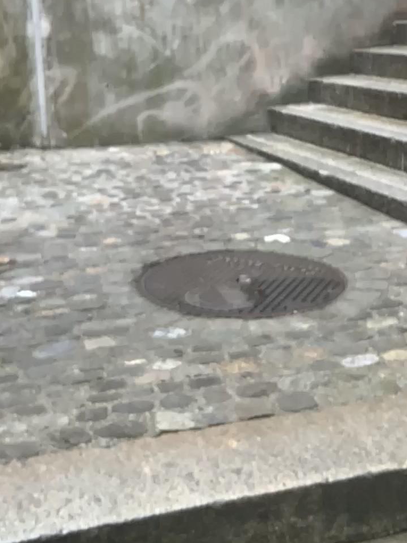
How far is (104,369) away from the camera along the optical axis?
247 centimetres

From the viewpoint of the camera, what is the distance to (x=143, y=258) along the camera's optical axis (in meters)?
3.44

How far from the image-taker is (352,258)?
3370mm

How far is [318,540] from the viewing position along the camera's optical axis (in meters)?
1.93

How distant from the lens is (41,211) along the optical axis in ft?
13.4

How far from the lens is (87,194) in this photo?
4.37 metres

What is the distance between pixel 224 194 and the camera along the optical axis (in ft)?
14.2

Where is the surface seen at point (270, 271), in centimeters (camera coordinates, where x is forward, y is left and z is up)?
(326, -24, 0)

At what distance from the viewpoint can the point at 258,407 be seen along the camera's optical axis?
2235mm

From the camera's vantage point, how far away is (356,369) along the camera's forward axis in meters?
2.44
